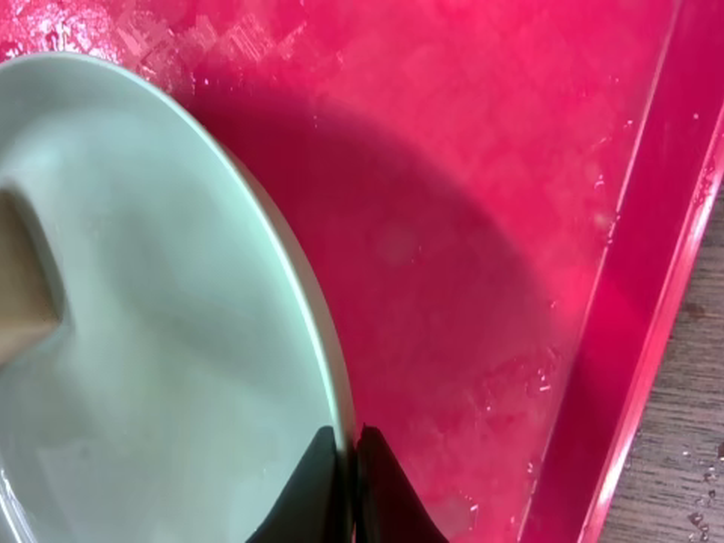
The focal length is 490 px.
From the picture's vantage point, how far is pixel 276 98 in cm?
14.6

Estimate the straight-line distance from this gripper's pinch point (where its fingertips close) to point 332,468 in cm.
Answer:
2.1

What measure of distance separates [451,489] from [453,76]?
0.13 m

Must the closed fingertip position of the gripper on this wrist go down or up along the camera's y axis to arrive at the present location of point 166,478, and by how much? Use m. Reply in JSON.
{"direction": "down", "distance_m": 0.028}

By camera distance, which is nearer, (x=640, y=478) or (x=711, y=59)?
(x=711, y=59)

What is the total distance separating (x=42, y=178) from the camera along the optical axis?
14.7 centimetres

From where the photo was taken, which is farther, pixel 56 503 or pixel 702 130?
pixel 56 503

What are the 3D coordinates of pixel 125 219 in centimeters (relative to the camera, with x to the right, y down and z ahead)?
(-6.8, -1.5, 13.8)

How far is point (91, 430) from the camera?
0.16m

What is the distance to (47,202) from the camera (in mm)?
149

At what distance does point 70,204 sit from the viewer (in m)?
0.14

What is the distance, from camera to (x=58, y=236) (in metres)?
0.15

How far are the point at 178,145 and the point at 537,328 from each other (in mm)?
111

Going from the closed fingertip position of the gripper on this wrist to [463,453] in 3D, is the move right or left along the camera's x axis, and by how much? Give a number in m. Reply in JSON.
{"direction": "right", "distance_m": 0.035}

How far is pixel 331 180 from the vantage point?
147mm

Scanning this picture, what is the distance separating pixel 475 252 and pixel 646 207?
4.6 centimetres

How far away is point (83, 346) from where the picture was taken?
155mm

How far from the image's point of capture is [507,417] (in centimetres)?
15.0

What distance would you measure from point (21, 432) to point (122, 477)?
0.05 m

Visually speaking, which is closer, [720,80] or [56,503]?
[720,80]

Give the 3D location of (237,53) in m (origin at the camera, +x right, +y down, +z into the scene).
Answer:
(-0.037, -0.066, 0.145)

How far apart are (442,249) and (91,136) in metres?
0.10

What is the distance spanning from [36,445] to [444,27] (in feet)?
0.63

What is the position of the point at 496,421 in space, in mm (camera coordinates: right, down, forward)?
(41, 46, 151)

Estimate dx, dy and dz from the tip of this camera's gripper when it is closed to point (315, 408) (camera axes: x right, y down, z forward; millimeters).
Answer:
(-8, -3, 19)
